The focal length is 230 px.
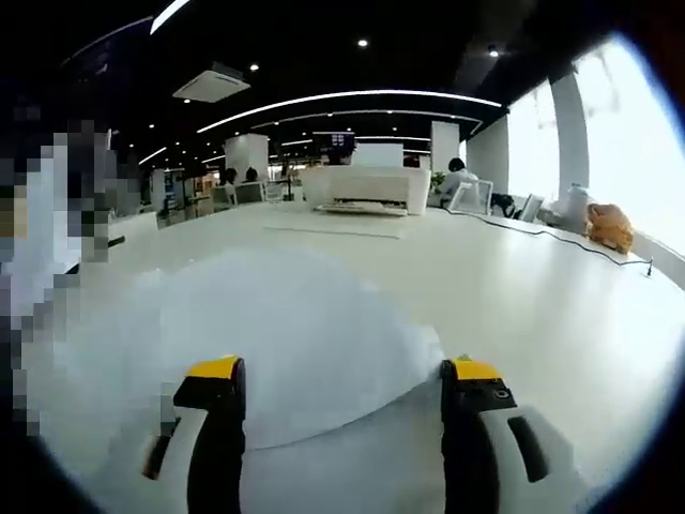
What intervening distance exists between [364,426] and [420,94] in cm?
453.5

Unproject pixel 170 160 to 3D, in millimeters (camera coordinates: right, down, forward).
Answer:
(-4777, -2790, 4433)

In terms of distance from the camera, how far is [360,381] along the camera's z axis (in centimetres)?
10.7

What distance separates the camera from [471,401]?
62 mm

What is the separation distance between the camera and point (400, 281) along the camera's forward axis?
0.23m

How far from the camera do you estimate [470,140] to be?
501.9 cm

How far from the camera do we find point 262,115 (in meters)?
4.44

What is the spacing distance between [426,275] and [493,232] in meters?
0.39

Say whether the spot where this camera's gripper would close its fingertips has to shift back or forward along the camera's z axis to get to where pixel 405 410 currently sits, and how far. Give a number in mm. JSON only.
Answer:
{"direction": "back", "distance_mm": 40}

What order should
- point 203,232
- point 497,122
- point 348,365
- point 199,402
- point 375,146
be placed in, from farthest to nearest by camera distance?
point 497,122 → point 375,146 → point 203,232 → point 348,365 → point 199,402

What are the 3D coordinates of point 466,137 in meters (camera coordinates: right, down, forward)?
(3.582, -3.569, 5.115)

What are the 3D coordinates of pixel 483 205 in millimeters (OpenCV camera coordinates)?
(1650, -651, 2221)

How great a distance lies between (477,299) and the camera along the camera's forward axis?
0.19 meters

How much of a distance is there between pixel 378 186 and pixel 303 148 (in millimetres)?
5865

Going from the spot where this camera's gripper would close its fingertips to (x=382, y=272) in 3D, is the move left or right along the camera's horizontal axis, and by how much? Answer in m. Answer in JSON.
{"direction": "right", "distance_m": 0.034}

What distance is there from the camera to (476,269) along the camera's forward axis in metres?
0.26

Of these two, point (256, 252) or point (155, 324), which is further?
point (256, 252)

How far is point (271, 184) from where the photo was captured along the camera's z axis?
126.30 inches

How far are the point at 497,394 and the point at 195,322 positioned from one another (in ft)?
0.64

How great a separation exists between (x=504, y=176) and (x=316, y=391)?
4.86 m

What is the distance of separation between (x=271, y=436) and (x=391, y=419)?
0.181ft

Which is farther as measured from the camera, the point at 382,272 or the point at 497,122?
the point at 497,122

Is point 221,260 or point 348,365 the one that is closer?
point 348,365

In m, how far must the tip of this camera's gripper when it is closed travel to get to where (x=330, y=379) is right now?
0.03

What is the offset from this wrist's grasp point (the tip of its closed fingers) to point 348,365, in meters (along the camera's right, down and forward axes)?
(-0.008, 0.004, -0.010)

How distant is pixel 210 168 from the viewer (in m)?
5.34

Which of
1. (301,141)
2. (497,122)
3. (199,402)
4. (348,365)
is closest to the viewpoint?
(199,402)
